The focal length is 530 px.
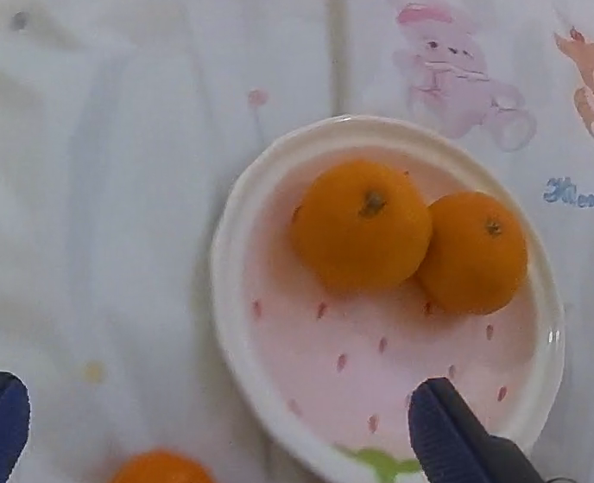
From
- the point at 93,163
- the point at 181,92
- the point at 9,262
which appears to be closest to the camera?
the point at 9,262

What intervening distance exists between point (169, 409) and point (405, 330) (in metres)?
0.13

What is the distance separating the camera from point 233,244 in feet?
0.78

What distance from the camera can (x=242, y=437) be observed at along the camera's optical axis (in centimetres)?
21.1

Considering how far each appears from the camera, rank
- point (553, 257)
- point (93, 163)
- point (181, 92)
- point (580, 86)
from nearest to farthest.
point (93, 163), point (181, 92), point (553, 257), point (580, 86)

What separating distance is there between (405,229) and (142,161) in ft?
0.41

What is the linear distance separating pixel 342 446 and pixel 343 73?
0.21 m

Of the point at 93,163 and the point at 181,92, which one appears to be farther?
the point at 181,92

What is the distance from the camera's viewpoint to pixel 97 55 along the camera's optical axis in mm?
241

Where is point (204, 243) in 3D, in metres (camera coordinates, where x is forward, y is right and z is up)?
(0.238, -0.042, -0.001)

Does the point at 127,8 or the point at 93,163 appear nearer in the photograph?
the point at 93,163

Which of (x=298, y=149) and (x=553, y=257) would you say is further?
(x=553, y=257)

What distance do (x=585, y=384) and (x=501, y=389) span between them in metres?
0.07

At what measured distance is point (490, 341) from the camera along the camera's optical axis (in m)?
0.28

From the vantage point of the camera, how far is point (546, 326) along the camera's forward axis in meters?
0.28

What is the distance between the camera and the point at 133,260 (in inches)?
8.71

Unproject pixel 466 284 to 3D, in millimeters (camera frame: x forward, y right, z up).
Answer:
(252, 84, -21)

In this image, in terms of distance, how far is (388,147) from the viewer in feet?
0.95

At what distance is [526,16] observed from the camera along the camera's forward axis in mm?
409

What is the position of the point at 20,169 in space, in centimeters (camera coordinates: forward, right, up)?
(20.9, -12.0, 3.2)

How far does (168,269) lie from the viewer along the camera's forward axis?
22.7 cm

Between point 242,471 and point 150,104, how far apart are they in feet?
0.58

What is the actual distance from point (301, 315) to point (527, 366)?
13.2 centimetres
